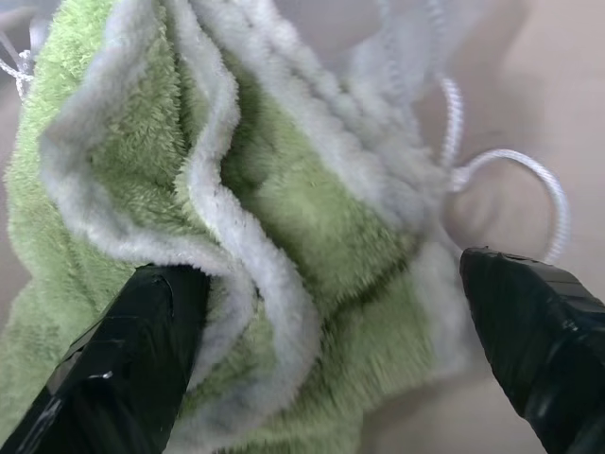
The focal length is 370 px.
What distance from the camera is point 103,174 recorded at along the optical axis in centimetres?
8.1

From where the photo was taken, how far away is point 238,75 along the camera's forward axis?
93 mm

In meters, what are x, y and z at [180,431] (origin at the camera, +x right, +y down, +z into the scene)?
(-0.025, 0.044, 0.080)

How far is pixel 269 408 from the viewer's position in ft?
0.253

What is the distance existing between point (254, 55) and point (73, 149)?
4.8 centimetres

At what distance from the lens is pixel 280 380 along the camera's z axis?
2.99 inches

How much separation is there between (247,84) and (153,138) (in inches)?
1.04

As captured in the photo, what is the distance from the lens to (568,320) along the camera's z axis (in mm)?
62

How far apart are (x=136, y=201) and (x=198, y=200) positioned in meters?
0.014

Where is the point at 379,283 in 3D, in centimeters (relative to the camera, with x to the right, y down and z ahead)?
(1.8, 1.2, 8.0)

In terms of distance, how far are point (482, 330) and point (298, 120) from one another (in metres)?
0.063

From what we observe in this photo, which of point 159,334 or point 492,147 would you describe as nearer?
point 159,334

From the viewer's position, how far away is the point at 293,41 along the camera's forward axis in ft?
0.313

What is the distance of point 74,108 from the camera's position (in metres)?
0.080

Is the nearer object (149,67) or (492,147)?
(149,67)

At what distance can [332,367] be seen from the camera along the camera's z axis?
0.079 meters

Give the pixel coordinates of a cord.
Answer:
(536, 165)

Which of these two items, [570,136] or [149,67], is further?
[570,136]
